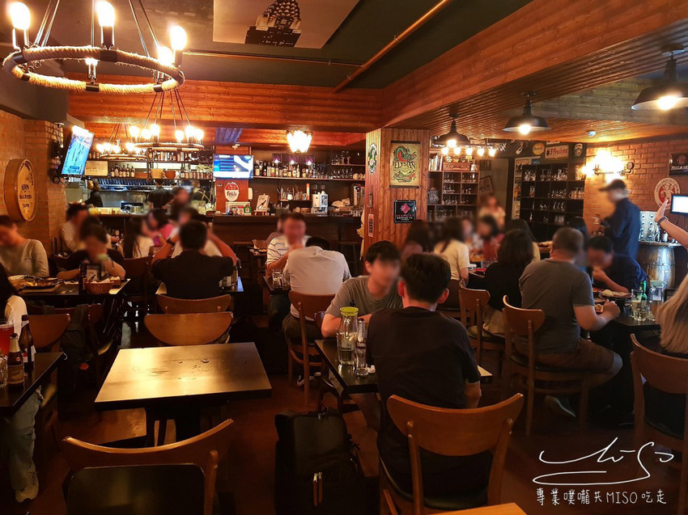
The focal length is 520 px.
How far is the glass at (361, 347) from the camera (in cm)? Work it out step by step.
Edges: (360, 318), (361, 376)
Real size ≈ 24.6 cm
Size in pixels = sqrt((361 - 360)^2 + (376 - 318)^2) = 58 px
Distance = focal length * real size / size in pixels = 520 * 24.6 / 58 = 220.6 cm
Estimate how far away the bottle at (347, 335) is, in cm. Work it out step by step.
Edges: (349, 306), (344, 365)
Real size ≈ 27.5 cm
Size in pixels = sqrt((349 - 344)^2 + (365 - 306)^2) = 59 px
Distance = focal length * real size / size in pixels = 520 * 27.5 / 59 = 242.4 cm
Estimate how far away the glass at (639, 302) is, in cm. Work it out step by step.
Edges: (640, 288), (640, 321)
Real size ≈ 19.6 cm
Size in pixels = 321 - 288 = 33 px
Distance = focal length * real size / size in pixels = 520 * 19.6 / 33 = 308.8 cm
